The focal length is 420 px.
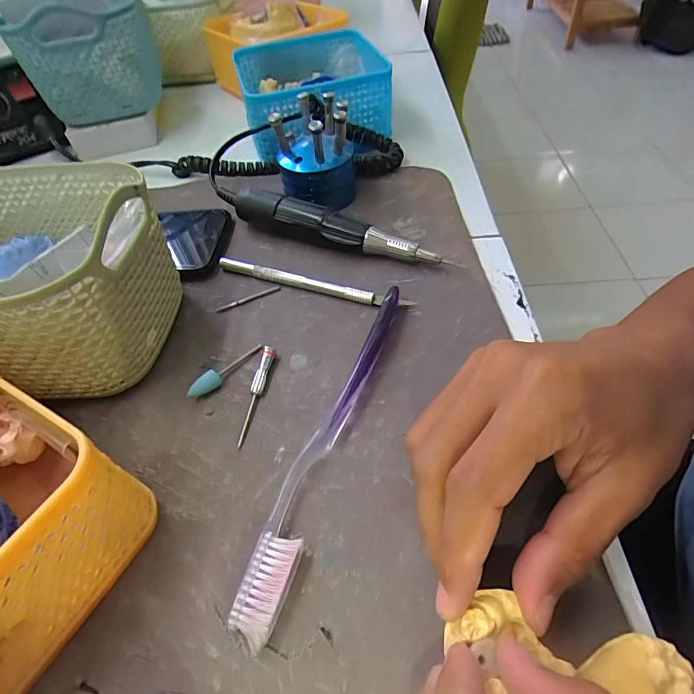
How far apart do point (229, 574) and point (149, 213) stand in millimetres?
183

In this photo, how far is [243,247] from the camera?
1.072ft

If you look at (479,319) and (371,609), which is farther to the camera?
(479,319)

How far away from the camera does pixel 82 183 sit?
25.0 cm

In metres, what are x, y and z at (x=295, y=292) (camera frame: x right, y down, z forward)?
(-0.034, -0.036, 0.282)

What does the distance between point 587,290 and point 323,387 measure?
4.746ft

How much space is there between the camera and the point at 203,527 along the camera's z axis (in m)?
0.190

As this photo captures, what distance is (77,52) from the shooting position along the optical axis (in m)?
0.364

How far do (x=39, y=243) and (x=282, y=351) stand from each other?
171 mm

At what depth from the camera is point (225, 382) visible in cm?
24.0

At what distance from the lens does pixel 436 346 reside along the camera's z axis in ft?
0.796

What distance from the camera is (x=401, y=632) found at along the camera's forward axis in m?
0.158

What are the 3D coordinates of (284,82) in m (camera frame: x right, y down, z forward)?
(-0.063, -0.269, 0.431)

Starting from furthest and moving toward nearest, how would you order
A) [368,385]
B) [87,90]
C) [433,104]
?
[433,104]
[87,90]
[368,385]

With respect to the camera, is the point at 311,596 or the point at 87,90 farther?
the point at 87,90

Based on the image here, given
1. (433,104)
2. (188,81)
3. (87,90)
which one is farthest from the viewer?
(433,104)

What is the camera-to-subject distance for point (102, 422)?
23.0 centimetres

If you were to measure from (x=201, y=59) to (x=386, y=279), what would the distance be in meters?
0.426

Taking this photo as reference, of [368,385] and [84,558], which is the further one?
[368,385]

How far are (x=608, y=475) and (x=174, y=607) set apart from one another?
0.568 feet

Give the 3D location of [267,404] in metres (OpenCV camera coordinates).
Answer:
(-0.043, 0.031, 0.228)

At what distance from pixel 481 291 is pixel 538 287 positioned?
4.164 ft

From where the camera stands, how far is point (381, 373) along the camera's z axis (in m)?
0.236
